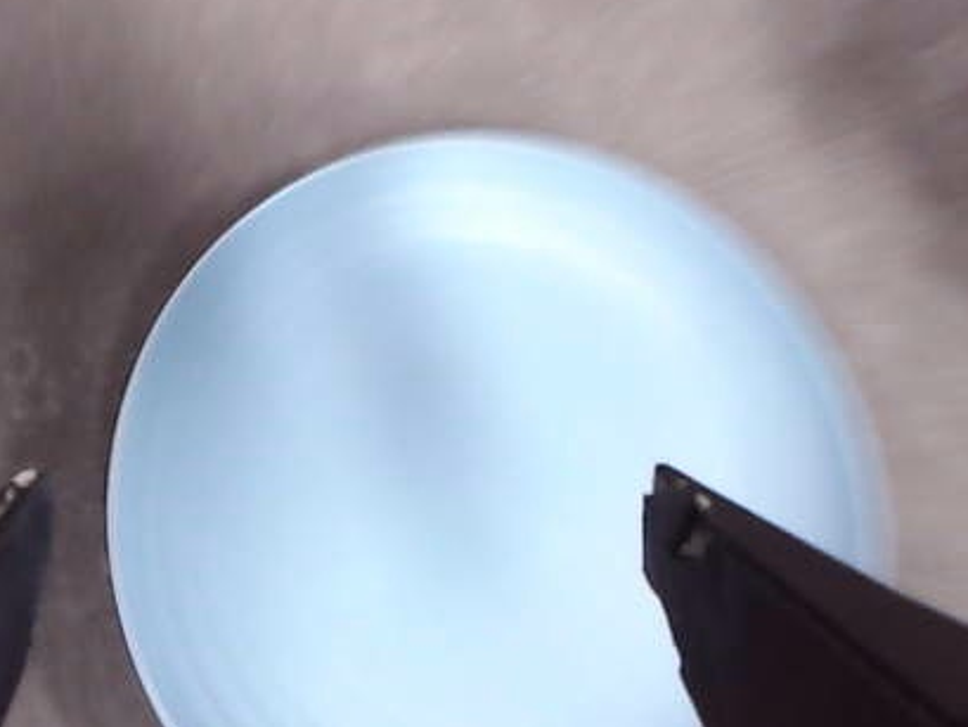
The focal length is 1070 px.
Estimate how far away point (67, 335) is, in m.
0.291
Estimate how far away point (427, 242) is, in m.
0.302
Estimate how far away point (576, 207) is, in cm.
30.2
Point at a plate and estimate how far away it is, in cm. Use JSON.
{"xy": [486, 503], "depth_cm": 28.6}
